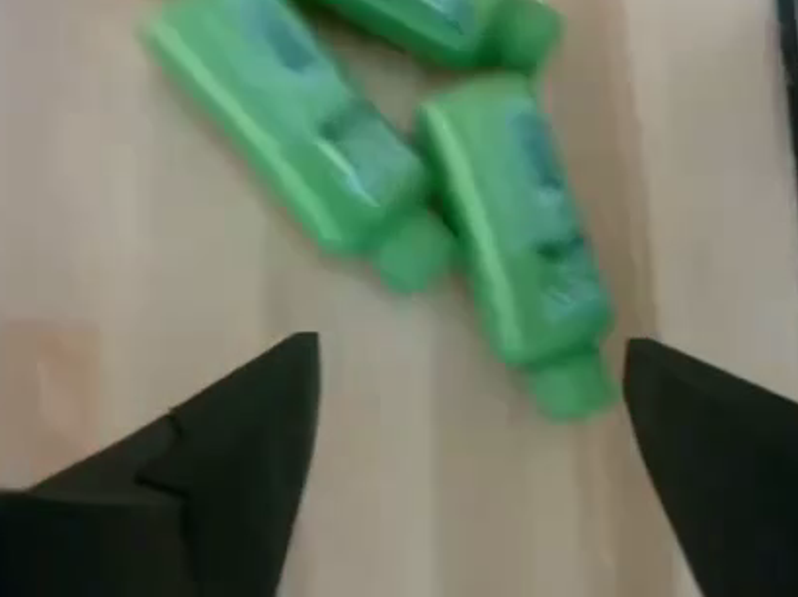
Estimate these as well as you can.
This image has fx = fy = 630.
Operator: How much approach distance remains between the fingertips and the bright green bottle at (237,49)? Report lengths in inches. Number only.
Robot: 2.8
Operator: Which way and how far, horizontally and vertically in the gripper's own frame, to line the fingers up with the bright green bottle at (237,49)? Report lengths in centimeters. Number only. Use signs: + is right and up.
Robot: -5.6, 4.9
